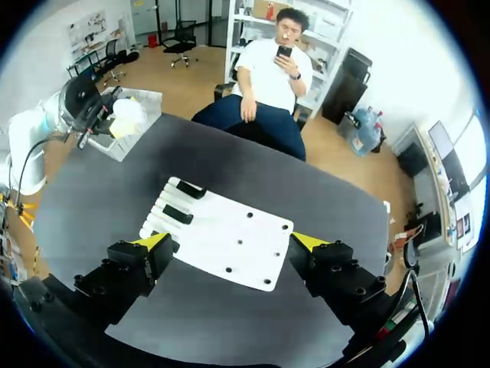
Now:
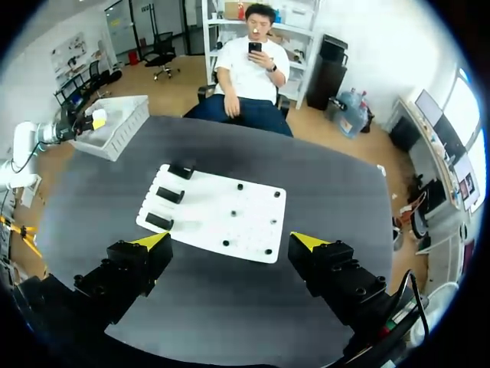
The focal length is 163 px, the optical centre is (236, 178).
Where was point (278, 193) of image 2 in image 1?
[286, 226]
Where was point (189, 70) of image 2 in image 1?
[207, 61]
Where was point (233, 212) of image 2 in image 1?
[239, 241]
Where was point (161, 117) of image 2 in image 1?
[172, 117]
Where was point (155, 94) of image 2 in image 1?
[170, 82]
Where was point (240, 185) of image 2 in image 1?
[249, 214]
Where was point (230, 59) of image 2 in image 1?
[253, 60]
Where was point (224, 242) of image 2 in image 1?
[227, 269]
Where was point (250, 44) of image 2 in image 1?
[280, 48]
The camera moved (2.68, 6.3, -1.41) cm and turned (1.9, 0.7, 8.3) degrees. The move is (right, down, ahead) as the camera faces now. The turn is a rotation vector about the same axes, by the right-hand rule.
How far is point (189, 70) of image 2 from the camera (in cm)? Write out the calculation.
Same point in image 1: (207, 61)
Lens distortion: too large to triangulate
Estimated depth ≈ 237.3 cm
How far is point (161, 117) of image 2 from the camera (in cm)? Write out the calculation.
Same point in image 1: (172, 117)
Lens distortion: too large to triangulate
Estimated depth ≈ 48.1 cm
